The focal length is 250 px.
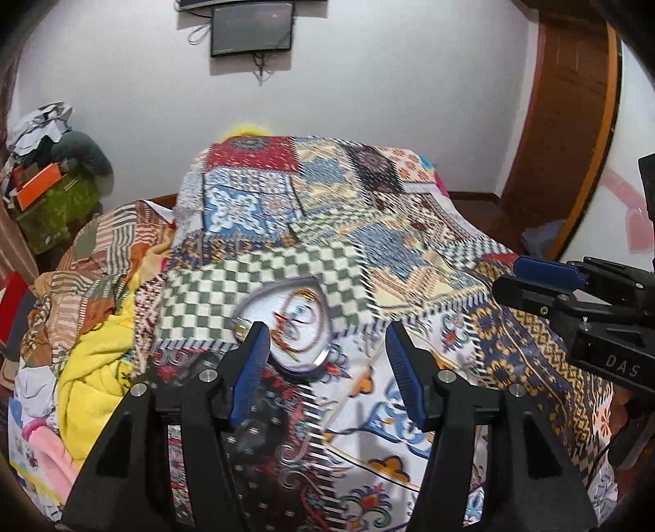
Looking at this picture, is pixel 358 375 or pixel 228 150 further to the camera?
pixel 228 150

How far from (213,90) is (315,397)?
136.4 cm

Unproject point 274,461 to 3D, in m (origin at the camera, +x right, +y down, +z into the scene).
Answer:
(-0.043, 0.161, 0.154)

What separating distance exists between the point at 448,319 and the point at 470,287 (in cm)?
6.9

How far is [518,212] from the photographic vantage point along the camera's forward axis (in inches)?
65.01

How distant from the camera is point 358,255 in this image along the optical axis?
0.301 metres

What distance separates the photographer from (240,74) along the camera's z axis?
938 millimetres

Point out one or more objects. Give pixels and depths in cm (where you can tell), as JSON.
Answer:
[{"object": "wooden door", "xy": [573, 135]}, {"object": "ring", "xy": [242, 325]}, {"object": "patchwork bedspread", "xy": [409, 262], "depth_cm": 33.1}, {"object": "yellow cloth", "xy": [94, 368]}]

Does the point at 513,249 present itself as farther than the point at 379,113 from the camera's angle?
Yes

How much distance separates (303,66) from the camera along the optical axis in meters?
0.992

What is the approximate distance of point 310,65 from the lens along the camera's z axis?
997 millimetres

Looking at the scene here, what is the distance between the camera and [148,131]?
95.2 cm

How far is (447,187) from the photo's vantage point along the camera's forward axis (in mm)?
1805

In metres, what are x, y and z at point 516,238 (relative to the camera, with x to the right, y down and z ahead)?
(1.503, -0.199, 1.595)

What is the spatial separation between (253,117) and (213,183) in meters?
0.904

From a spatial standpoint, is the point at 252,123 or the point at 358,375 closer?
the point at 358,375

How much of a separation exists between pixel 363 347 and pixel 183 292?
0.207m

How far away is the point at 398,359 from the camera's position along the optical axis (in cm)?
9.0
